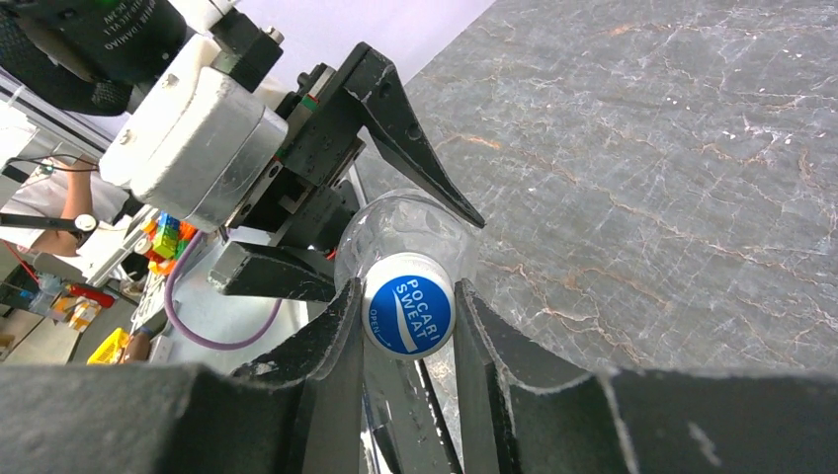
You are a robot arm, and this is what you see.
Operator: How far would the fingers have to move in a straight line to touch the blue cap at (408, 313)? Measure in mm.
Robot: It measures 41 mm.
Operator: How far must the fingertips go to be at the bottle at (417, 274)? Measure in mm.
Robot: roughly 16 mm
